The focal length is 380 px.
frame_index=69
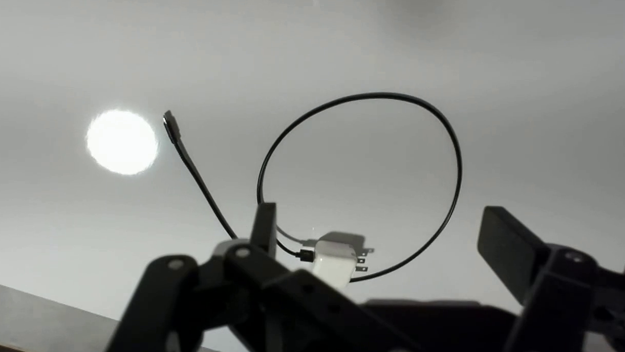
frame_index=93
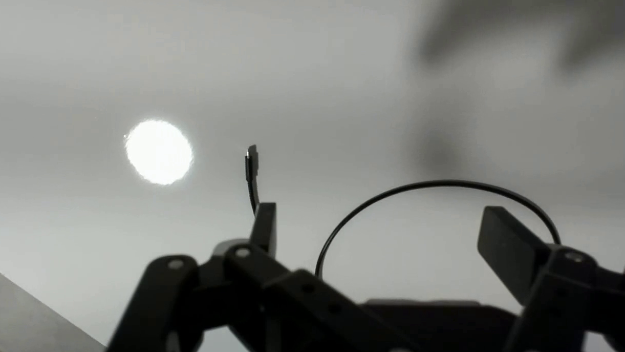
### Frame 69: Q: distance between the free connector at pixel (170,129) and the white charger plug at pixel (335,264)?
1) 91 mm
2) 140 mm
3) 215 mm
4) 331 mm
3) 215 mm

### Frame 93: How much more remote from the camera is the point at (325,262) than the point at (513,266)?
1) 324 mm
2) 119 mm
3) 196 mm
3) 196 mm

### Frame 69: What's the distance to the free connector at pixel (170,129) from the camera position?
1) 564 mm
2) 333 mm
2) 333 mm

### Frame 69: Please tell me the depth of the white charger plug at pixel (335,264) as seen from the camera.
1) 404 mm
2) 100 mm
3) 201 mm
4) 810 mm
1) 404 mm

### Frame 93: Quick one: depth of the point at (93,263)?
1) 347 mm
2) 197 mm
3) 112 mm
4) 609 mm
1) 347 mm

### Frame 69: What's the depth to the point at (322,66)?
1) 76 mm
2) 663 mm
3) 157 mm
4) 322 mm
4) 322 mm

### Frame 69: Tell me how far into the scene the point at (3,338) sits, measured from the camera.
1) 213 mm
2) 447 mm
2) 447 mm

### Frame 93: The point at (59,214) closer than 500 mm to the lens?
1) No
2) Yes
2) Yes

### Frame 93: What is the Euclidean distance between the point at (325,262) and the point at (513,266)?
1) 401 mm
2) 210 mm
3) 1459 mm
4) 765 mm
2) 210 mm

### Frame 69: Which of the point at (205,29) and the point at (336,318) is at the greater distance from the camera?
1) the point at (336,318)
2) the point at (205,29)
2) the point at (205,29)

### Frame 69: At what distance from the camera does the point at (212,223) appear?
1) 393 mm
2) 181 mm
1) 393 mm

